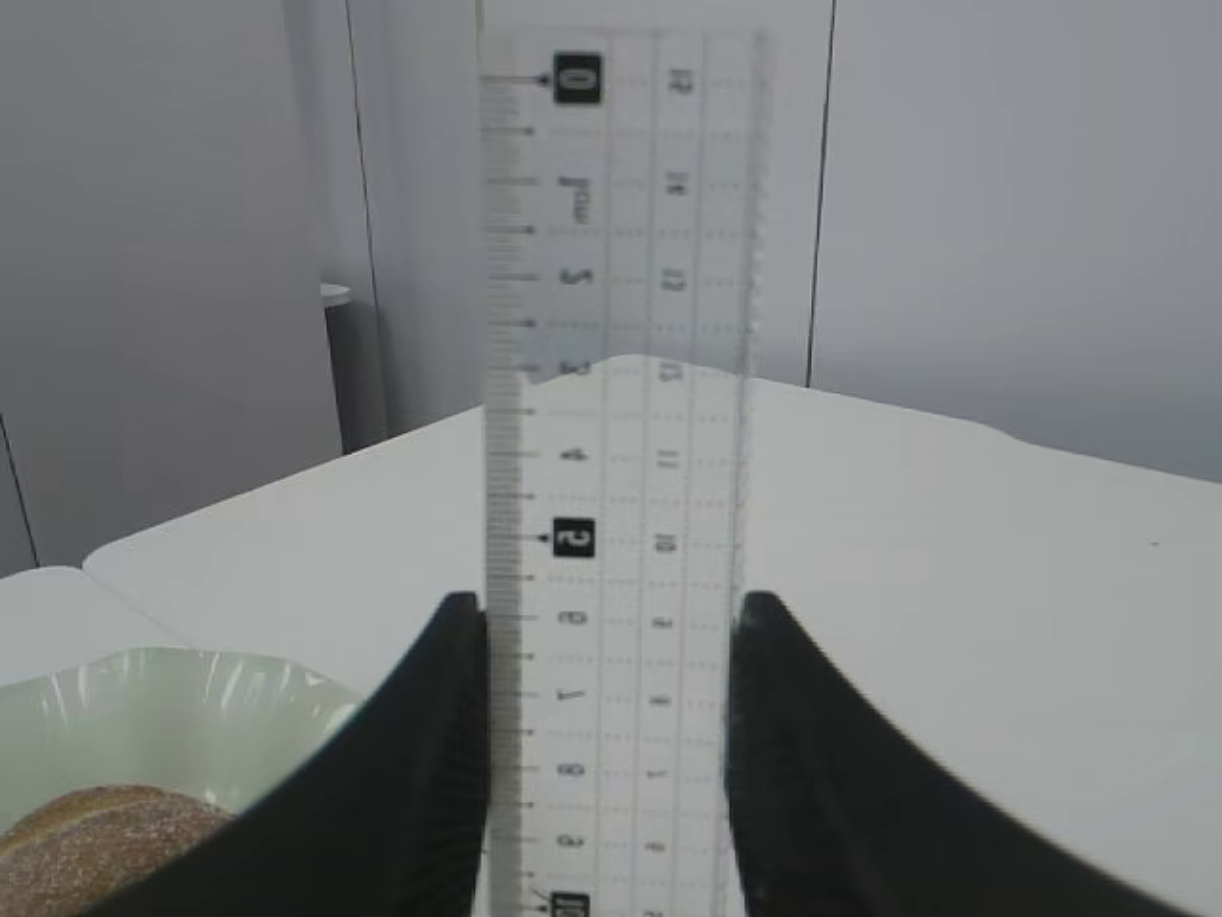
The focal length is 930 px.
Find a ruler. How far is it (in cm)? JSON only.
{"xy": [621, 134], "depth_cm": 10.0}
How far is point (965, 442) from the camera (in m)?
0.796
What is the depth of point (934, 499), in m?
0.692
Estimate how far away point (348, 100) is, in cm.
143.1
